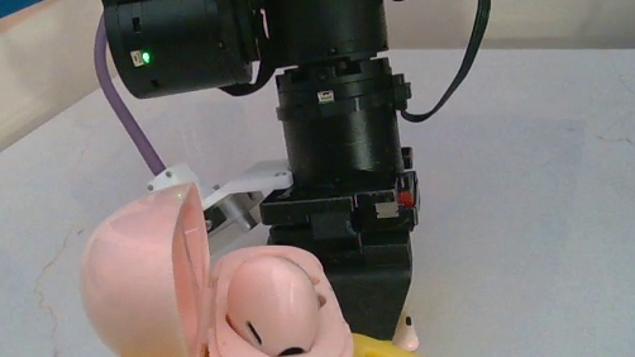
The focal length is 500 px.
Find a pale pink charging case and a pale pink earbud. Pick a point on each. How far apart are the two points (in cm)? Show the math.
Pale pink charging case: pixel (153, 296), depth ≈ 6.5 cm
Pale pink earbud: pixel (273, 303), depth ≈ 7.0 cm
Offset across the image ≈ 1.6 cm
Depth offset = 7.0 - 6.5 = 0.5 cm
Total distance = √(offset across the image² + depth offset²) = √(1.6² + 0.5²) = 1.7 cm
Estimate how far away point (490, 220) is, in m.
0.349
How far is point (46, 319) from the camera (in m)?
0.344
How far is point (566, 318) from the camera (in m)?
0.274
